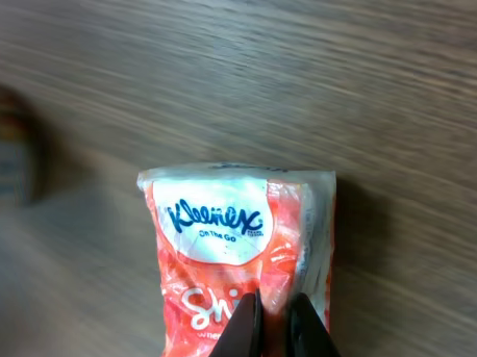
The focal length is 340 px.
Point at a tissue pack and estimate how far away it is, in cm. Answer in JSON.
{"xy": [244, 250], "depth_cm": 9.2}
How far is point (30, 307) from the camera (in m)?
0.192
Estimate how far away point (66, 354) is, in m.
0.186
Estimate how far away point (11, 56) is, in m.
0.153
